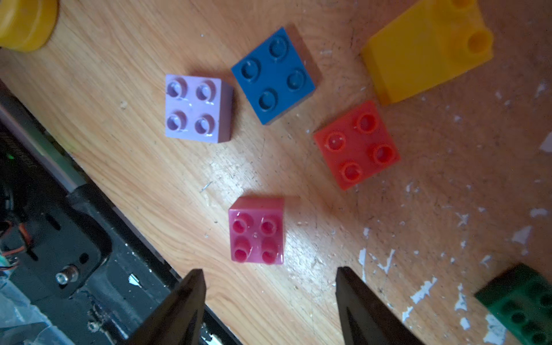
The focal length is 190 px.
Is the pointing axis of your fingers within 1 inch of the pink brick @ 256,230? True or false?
true

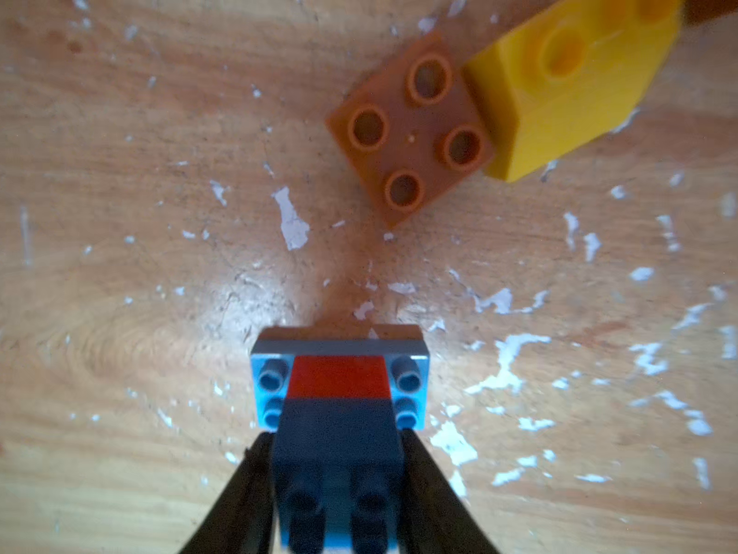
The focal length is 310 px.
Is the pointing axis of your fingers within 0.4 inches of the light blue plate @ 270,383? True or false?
false

